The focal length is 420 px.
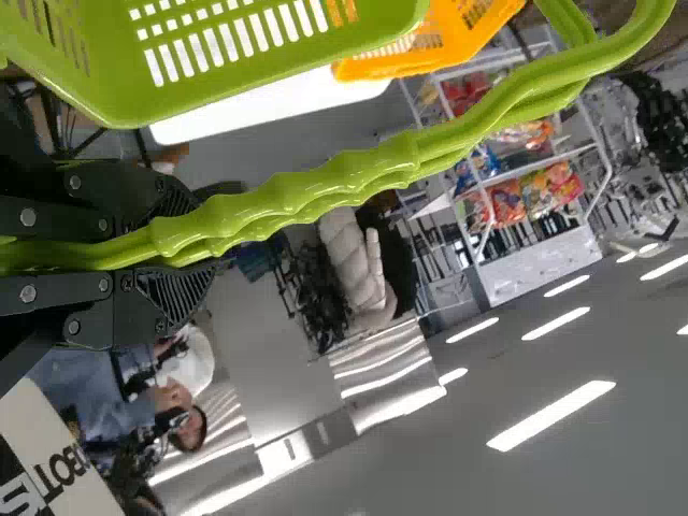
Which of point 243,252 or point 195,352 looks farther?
point 243,252

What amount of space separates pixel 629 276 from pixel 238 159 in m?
7.59

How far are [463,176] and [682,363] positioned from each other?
10.552 feet

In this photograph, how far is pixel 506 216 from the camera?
2025 millimetres

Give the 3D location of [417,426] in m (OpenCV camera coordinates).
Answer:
(0.796, 1.843, 4.495)

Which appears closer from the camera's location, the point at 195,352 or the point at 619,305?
the point at 195,352

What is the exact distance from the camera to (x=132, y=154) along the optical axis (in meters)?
2.30

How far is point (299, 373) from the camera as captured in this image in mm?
5061

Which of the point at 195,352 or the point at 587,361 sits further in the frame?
the point at 587,361

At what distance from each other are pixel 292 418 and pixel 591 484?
130.46 inches

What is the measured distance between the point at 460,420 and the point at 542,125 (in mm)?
3200

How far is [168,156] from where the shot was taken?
2.41 metres

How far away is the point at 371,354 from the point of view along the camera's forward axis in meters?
4.12

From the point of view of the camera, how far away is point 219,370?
380.3 cm

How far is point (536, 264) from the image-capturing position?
2048 mm

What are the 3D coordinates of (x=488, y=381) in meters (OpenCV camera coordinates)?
(1.785, 1.564, 5.166)

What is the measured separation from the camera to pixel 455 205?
2010mm
